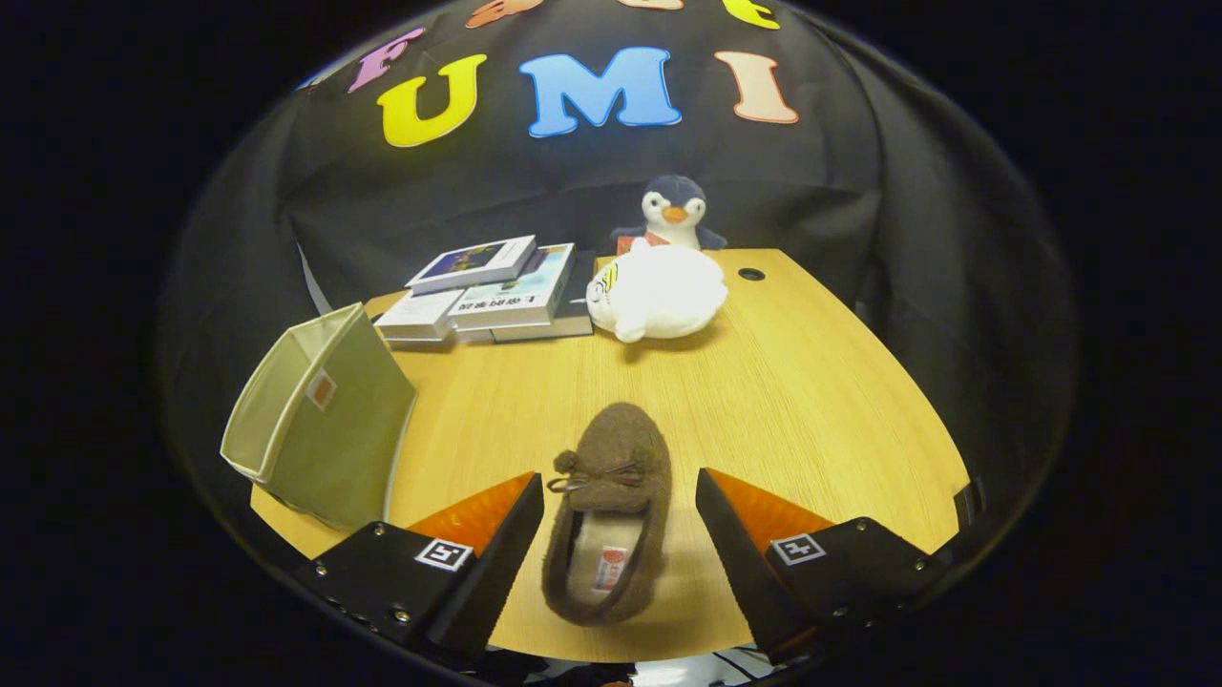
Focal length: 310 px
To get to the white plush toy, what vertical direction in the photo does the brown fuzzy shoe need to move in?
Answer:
up
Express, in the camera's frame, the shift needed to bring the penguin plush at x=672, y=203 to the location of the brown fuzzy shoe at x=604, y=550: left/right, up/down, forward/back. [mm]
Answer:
left by 91 millimetres, down by 442 millimetres and back by 201 millimetres
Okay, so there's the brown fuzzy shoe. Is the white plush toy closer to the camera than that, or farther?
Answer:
farther
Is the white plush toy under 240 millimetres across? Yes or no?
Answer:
yes
